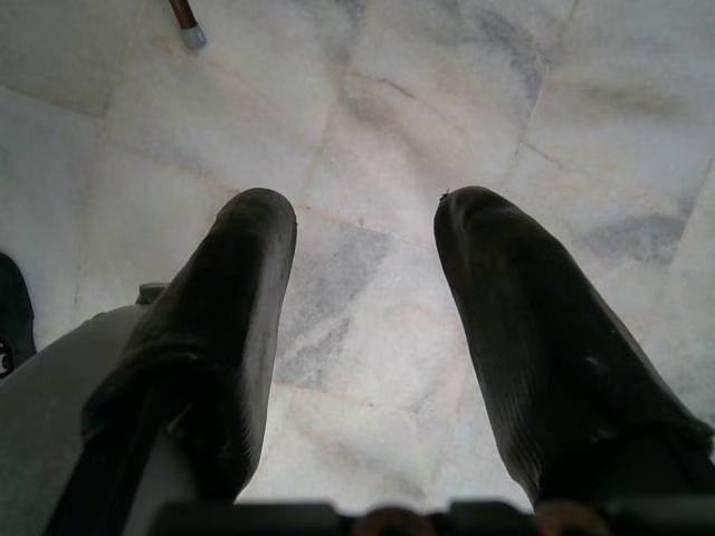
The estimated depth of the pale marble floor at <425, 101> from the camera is 64.7 cm.
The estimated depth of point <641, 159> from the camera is 71.5 cm.
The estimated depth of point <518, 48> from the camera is 66.4 cm.
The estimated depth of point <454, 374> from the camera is 68.9 cm.
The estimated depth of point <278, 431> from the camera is 65.6 cm.
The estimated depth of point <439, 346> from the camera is 68.2 cm.
